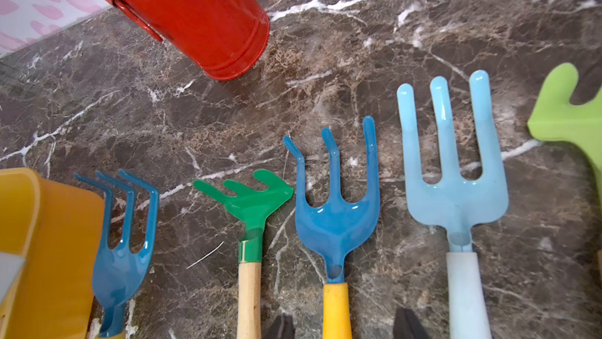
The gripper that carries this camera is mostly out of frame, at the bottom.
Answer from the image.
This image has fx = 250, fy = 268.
[INFO] in-hand camera vertical offset from the tool axis to the red cup at pixel column 191, row 2: 4.8 inches up
[INFO] the blue fork at pixel column 335, row 227 forward offset from the fingertips along the gripper's pointing direction: 3.8 inches
[INFO] the red cup at pixel column 191, row 2 L/R of the fingertips: Left
